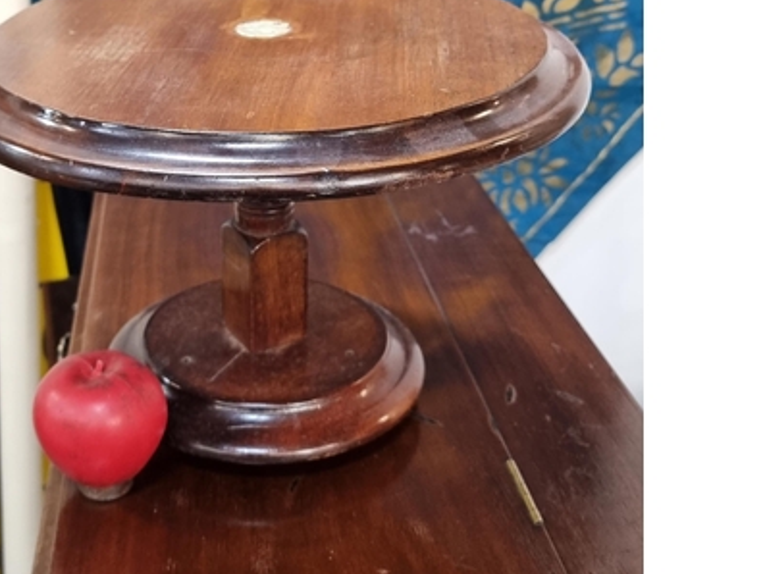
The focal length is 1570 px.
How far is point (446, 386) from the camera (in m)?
1.003
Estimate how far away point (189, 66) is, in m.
0.868
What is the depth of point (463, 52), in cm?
88.2
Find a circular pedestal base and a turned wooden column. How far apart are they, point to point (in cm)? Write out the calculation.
Circular pedestal base: pixel (278, 382), depth ~ 93.1 cm
Turned wooden column: pixel (264, 274), depth ~ 93.4 cm
Offset across the image ~ 6.4 cm
Depth offset = 93.4 - 93.1 = 0.3 cm
Total distance = sqrt(offset across the image**2 + depth offset**2) = sqrt(6.4**2 + 0.3**2) = 6.4 cm
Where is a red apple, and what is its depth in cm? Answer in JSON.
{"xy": [101, 418], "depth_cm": 85.8}
